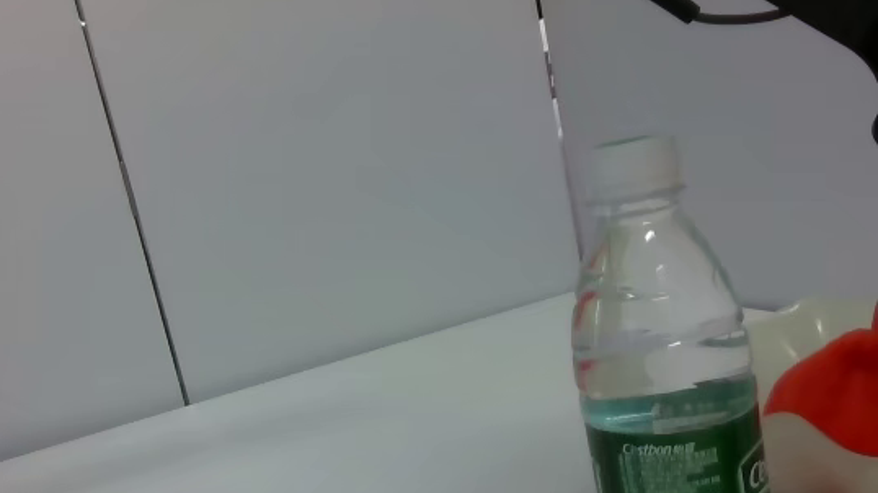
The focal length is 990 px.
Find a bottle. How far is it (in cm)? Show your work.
Pixel: (661, 351)
Opposite edges: (581, 406), (753, 377)
Apparent size = √((753 - 581)² + (406 - 377)²) = 174 px
Physical size ≈ 5.7 cm
Depth = focal length × physical size / apparent size = 990 × 5.7 / 174 = 32.4 cm
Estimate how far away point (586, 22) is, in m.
0.857
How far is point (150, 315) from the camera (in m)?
0.832
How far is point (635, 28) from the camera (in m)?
0.803
